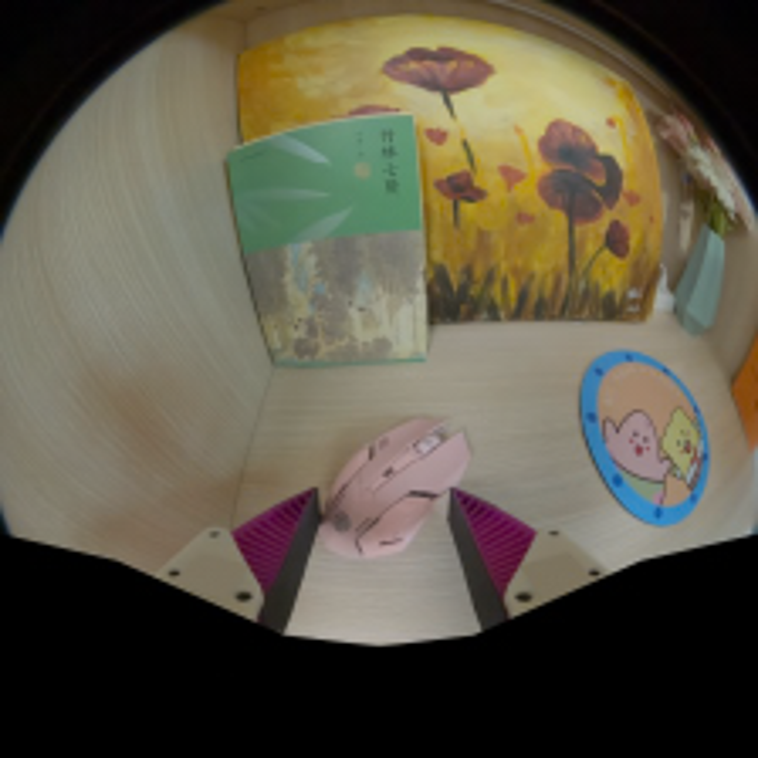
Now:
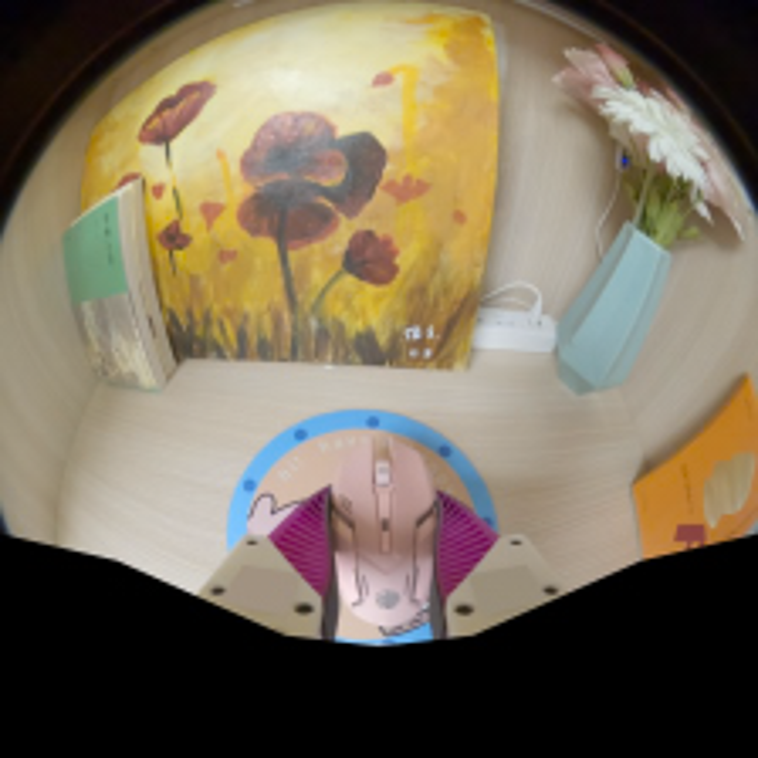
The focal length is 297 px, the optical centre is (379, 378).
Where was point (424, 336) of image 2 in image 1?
[636, 296]
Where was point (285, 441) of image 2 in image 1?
[593, 378]
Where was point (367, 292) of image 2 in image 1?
[614, 263]
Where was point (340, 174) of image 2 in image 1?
[602, 178]
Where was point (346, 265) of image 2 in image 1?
[606, 242]
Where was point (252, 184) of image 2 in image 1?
[549, 165]
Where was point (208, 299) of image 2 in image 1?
[496, 256]
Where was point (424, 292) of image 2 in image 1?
[638, 265]
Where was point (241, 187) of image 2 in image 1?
[540, 165]
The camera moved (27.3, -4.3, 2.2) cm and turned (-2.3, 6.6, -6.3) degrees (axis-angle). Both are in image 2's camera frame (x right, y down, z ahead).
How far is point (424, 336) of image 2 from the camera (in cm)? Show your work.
Match in image 1: (636, 296)
Lens distortion: too large to triangulate
Depth: about 27.2 cm
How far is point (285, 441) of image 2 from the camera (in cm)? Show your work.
Match in image 1: (593, 378)
Lens distortion: too large to triangulate
Depth: about 25.0 cm
